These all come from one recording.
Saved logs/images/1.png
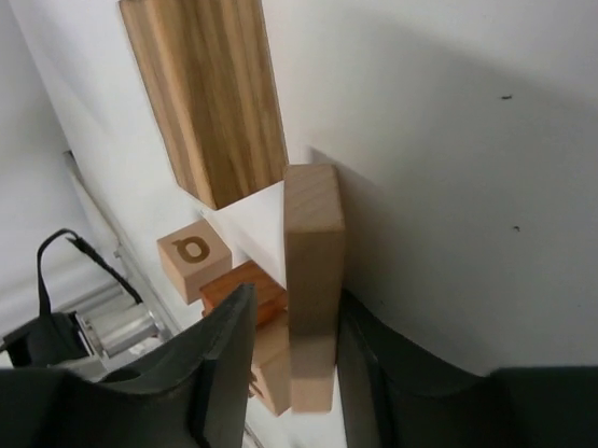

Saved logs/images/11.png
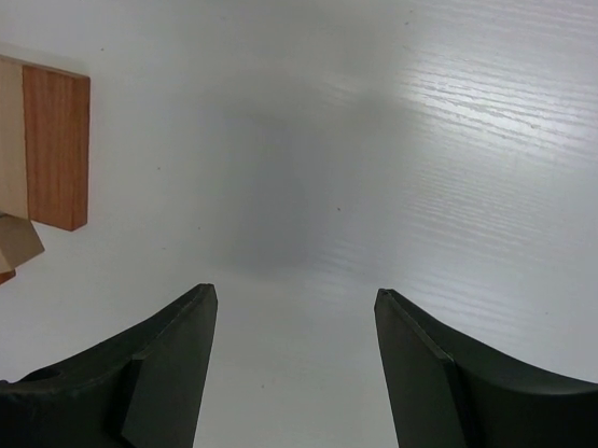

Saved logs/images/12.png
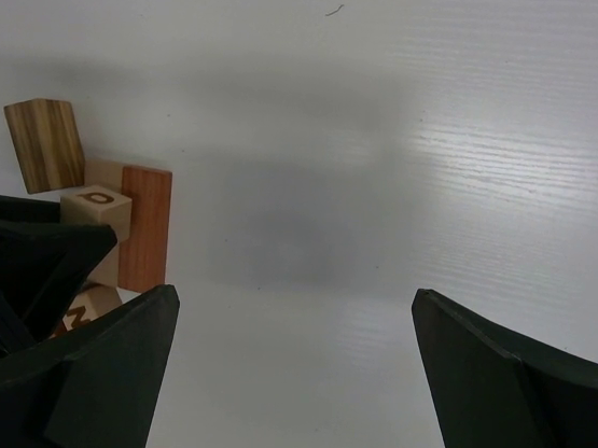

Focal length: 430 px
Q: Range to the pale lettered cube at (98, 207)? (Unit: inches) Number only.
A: 9.9
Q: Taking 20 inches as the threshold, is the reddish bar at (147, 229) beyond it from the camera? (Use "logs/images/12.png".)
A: no
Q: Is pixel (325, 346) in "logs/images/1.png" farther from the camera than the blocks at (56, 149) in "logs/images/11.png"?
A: no
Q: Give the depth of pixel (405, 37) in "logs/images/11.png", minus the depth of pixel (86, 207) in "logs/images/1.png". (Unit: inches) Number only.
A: -20.0
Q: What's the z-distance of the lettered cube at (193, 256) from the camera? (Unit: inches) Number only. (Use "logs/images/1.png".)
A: 8.8
